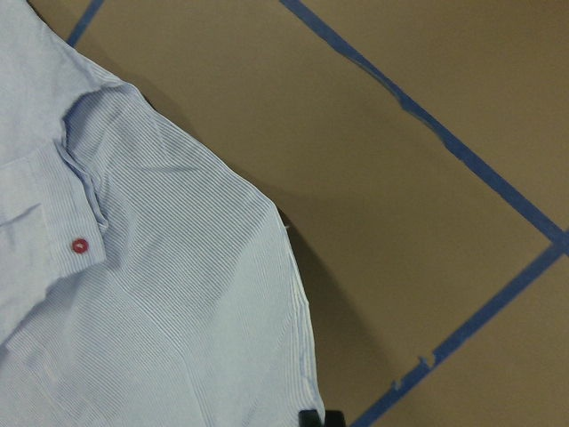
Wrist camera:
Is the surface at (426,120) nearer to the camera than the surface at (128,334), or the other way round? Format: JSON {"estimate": "surface at (426,120)"}
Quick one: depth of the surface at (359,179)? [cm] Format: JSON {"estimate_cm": 30.4}
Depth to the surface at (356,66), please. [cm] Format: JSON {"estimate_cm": 30.1}
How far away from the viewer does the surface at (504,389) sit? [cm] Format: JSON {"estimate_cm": 28.8}
